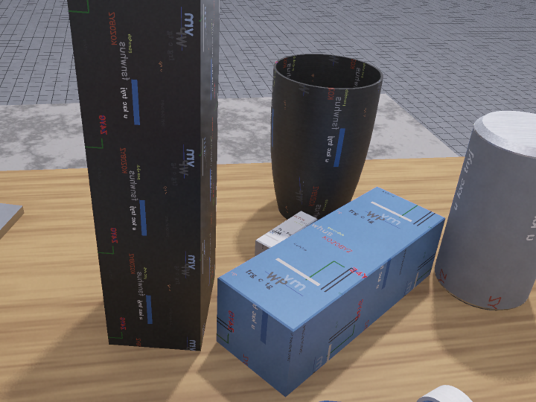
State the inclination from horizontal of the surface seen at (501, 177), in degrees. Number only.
90
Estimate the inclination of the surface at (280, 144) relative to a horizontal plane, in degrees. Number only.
86
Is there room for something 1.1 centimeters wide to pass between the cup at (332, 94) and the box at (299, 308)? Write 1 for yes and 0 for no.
1
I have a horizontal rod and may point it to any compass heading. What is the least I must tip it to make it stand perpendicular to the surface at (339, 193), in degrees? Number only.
9
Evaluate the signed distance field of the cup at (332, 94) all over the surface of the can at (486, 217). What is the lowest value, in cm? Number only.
7.4
